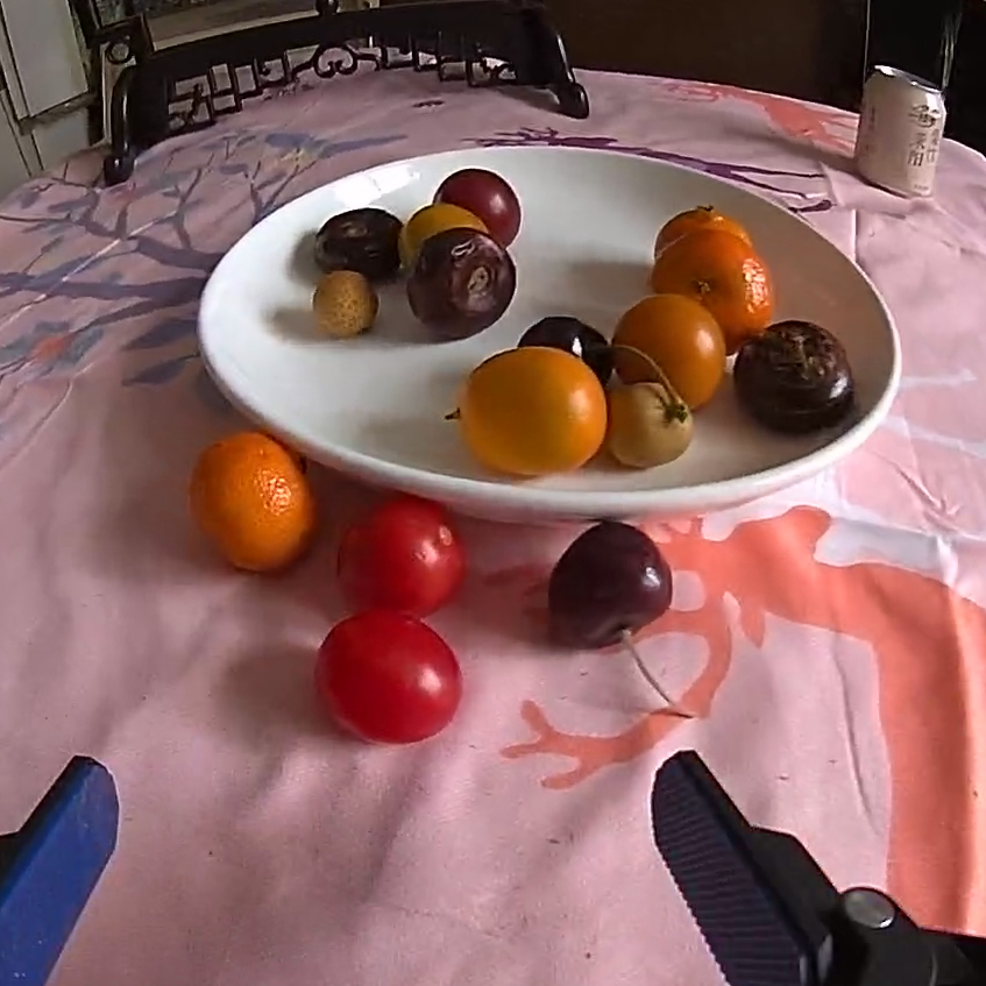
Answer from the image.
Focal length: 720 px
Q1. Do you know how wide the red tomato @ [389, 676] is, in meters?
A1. 0.031 m

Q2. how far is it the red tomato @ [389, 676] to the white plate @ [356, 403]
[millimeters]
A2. 114 mm

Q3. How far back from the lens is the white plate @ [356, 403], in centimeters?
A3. 23.3 cm

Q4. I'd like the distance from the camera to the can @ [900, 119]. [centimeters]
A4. 32.0 cm

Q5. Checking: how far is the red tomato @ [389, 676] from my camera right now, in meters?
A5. 0.149 m

